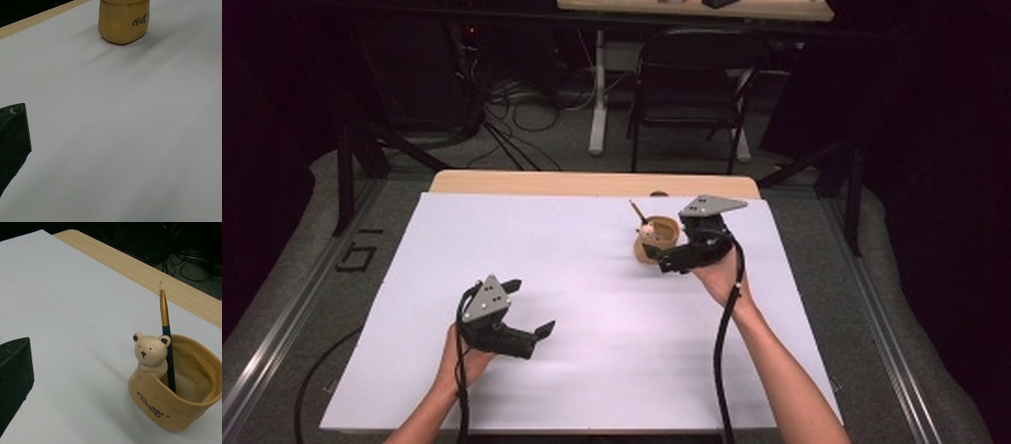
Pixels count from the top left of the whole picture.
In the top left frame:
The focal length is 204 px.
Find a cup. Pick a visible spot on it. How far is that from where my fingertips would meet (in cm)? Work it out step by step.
Where the fingertips would meet: pixel (133, 121), depth: about 11.2 cm
Cup: pixel (124, 19), depth: about 28.7 cm
Forward = object depth - fingertip depth = 28.7 - 11.2 = 17.5 cm
Right of the fingertips: about 0.3 cm
Down from the fingertips: about -13.4 cm
Total distance = sqrt(forward^2 + right^2 + down^2) = sqrt(17.5^2 + 0.3^2 + (-13.4)^2) = 22.0 cm
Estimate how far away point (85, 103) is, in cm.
22.6
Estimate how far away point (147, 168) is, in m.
0.17
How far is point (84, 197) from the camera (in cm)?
15.3
